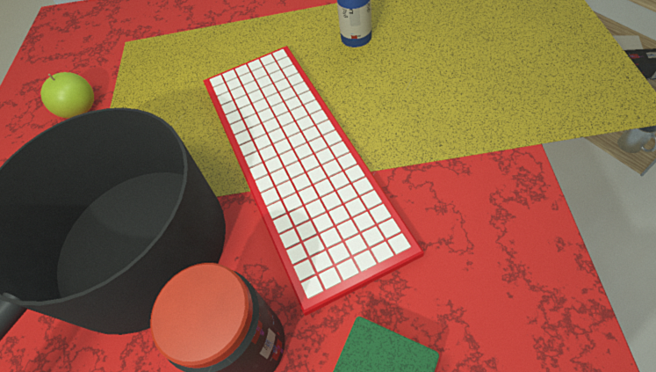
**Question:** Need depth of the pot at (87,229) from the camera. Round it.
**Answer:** Roughly 0.47 m.

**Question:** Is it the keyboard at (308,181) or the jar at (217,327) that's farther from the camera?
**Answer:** The keyboard is deeper.

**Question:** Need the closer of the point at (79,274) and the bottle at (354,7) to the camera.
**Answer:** The point at (79,274), I think.

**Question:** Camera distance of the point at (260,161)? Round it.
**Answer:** I'd say 0.48 m.

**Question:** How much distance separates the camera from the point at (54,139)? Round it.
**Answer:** Somewhere near 0.42 m.

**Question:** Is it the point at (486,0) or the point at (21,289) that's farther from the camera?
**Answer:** The point at (486,0) lies farther out.

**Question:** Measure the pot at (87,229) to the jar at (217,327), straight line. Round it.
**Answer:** Just about 0.28 m.

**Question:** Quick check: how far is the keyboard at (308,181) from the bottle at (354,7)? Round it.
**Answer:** That's roughly 0.25 m.

